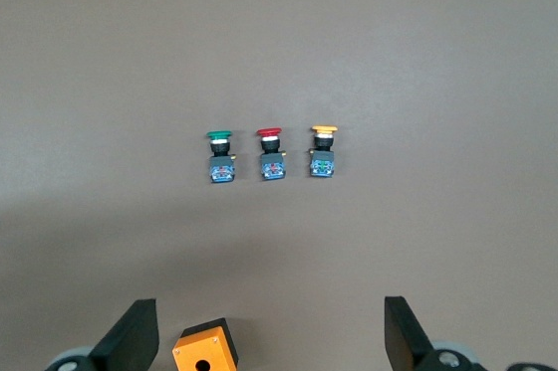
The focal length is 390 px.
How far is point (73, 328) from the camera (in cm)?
62.4
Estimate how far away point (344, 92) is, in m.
0.61
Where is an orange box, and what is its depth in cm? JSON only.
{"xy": [206, 359], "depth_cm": 56.6}
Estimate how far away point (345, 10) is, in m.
0.60
